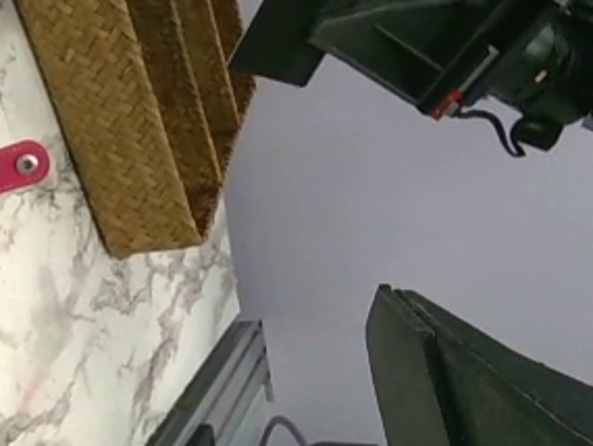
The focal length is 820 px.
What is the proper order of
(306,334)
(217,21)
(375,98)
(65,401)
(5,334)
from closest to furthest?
(5,334) → (65,401) → (217,21) → (375,98) → (306,334)

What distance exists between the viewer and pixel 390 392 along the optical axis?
0.148 metres

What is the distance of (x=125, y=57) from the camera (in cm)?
43.3

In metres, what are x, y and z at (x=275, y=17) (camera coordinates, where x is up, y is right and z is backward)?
(0.102, -0.011, -0.408)

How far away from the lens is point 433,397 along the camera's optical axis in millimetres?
122

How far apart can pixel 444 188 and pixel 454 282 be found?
95 millimetres

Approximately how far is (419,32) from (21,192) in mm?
227

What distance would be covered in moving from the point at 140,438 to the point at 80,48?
0.269m

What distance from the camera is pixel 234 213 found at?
84.1 cm

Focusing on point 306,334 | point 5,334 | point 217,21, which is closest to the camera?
point 5,334

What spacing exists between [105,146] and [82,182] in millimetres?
37

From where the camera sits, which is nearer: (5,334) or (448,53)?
(5,334)

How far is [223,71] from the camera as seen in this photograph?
0.613m

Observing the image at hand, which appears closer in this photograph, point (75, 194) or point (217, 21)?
point (75, 194)

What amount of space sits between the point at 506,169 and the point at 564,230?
0.079m

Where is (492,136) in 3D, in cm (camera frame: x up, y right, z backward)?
(8.1, 18.0, -79.6)

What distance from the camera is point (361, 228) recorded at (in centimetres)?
83.1

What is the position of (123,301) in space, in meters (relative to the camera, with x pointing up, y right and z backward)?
(-0.052, -0.116, -0.539)

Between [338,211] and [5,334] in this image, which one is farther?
[338,211]

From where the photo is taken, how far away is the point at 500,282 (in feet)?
2.720

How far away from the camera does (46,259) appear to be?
436 millimetres

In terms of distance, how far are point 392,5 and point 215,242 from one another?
39.1 cm

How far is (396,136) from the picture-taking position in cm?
80.6
